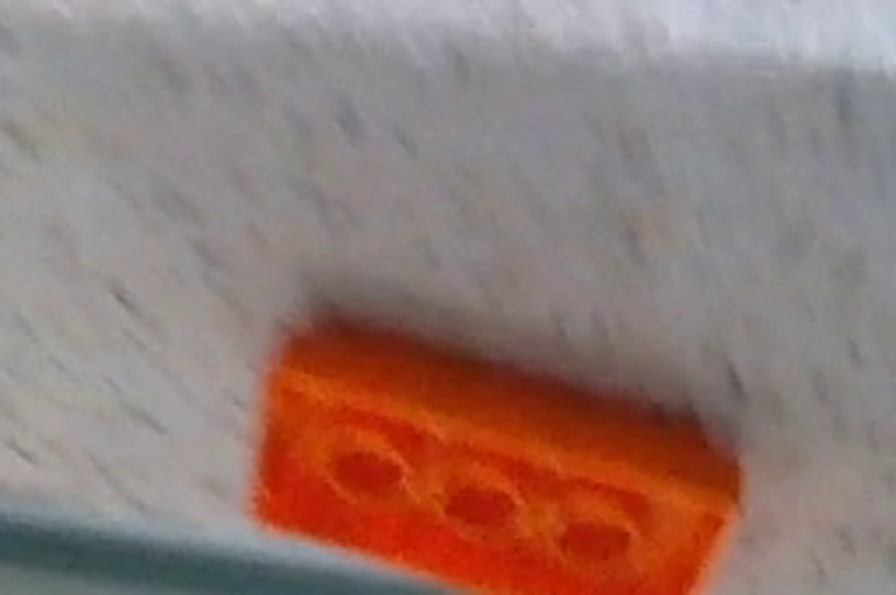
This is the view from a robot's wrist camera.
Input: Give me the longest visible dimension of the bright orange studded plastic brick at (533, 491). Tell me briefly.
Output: Probably 6.2 centimetres.
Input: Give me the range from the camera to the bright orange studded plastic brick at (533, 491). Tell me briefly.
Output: 18.4 centimetres, roughly.
